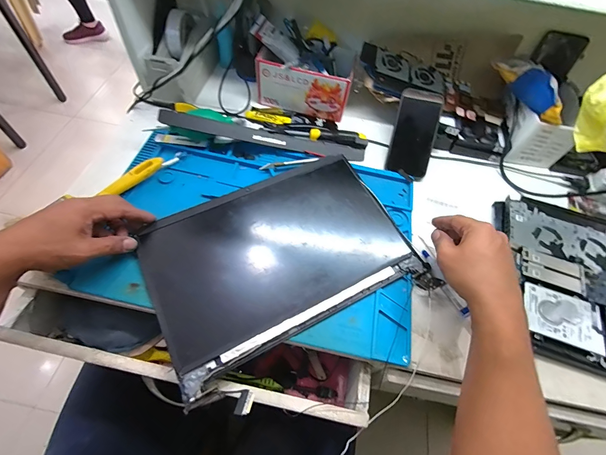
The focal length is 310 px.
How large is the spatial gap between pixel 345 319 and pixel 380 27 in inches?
23.71

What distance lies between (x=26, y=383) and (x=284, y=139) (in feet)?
3.800

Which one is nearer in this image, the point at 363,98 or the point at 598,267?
the point at 598,267

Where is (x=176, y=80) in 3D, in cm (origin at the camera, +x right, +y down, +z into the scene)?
(-22.4, -26.0, 54.4)

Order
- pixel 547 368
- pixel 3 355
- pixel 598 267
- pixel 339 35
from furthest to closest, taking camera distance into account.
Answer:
pixel 3 355
pixel 339 35
pixel 598 267
pixel 547 368

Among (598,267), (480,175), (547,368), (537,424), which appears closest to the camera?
(537,424)

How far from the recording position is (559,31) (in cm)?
55.5

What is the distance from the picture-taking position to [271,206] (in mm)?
480

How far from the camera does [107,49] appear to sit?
2045 millimetres

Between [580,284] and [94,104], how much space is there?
211.9cm

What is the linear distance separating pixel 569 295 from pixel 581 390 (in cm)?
12.1

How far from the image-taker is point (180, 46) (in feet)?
1.871

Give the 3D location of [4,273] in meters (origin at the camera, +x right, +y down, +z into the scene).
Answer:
(-0.316, 0.048, 0.324)

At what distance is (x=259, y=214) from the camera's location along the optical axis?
0.473 m

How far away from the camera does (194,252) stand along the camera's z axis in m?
0.440

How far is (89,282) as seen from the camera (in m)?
0.415

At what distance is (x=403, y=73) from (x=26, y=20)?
1870mm

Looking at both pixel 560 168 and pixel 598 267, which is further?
pixel 560 168

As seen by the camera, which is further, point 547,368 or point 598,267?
point 598,267

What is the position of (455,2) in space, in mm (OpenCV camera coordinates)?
(301, -445, 606)

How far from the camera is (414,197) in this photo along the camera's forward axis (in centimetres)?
53.2

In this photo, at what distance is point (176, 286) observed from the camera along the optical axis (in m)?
0.417

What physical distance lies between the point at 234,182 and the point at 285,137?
127mm
